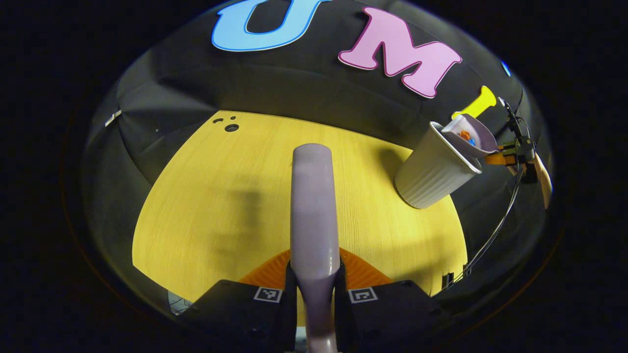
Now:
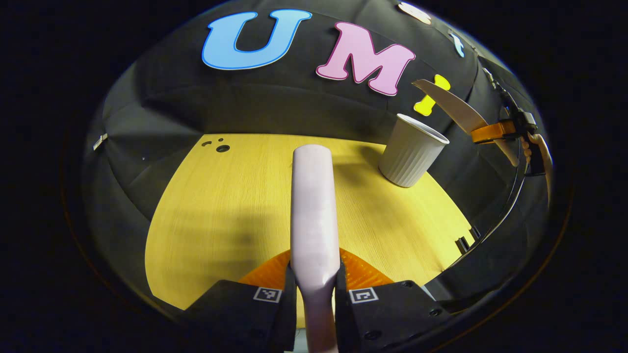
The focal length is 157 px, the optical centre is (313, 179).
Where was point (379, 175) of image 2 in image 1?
[392, 188]
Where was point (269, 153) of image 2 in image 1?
[276, 140]
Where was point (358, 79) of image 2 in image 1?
[390, 72]
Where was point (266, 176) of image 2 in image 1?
[262, 168]
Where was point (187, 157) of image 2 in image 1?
[195, 135]
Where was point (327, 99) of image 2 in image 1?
[350, 89]
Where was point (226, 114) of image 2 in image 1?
[240, 94]
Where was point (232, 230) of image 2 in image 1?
[211, 220]
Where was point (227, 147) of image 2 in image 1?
[237, 126]
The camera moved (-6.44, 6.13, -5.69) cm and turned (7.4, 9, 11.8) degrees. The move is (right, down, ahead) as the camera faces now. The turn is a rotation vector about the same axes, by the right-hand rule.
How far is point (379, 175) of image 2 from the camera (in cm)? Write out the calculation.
In image 1: (392, 188)
Lens distortion: small
Without the rotation = (392, 188) rotated by (-7.4, -9, -11.8) degrees = (366, 194)
Disparity in y = 194 − 175 = 19 px
Pixels from centre = 194 − 179 = 15 px
Depth = (focal length × move down − pixels from centre × move ahead) / disparity = (157 × 6.13 − 15 × (-5.69)) / 19 = (962.41 − (-85.35)) / 19 = 1047.76 / 19 = 55.1 cm
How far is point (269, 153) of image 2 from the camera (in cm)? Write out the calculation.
In image 1: (276, 140)
Lens distortion: too large to triangulate
Estimated depth ≈ 53.7 cm
